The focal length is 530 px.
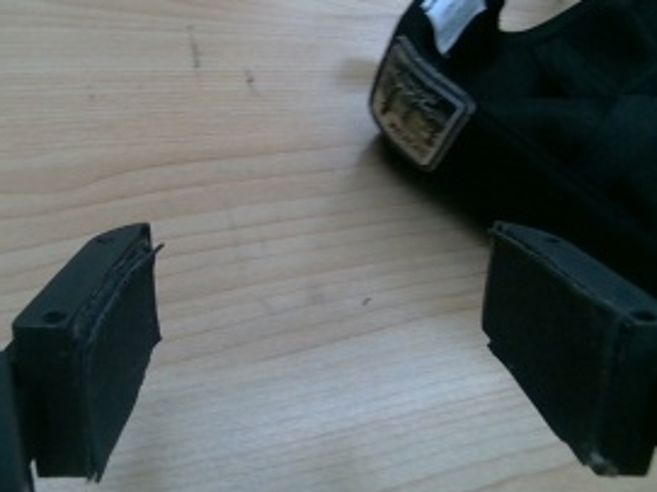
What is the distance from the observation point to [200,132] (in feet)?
0.631

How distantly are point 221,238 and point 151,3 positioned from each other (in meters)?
0.134

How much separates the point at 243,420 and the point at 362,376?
1.43 inches

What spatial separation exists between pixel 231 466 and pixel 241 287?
0.052 metres

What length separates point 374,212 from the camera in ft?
0.622

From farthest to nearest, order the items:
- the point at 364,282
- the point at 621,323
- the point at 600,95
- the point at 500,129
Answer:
1. the point at 600,95
2. the point at 364,282
3. the point at 500,129
4. the point at 621,323

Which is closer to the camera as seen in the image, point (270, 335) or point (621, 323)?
point (621, 323)

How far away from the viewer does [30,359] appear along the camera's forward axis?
0.208 ft

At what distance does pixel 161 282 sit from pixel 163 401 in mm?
36

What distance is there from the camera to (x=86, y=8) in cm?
21.7

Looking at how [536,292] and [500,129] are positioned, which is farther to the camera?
[500,129]

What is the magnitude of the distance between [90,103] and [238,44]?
72mm

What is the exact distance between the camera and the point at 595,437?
0.257ft

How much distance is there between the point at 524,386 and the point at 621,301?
0.084ft

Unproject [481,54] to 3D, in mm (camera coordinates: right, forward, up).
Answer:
(67, 240, 85)

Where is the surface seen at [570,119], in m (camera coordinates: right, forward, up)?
(0.079, 0.182, 0.042)

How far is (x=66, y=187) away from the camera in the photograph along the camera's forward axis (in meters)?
0.165

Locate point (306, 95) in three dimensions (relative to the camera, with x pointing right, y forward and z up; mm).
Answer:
(-10, 217, 62)

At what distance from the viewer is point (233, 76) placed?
21.4 cm

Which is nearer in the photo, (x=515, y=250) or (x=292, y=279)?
(x=515, y=250)

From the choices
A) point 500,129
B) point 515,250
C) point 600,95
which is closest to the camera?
point 515,250

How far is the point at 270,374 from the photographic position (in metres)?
0.147

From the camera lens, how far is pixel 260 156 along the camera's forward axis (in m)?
0.192
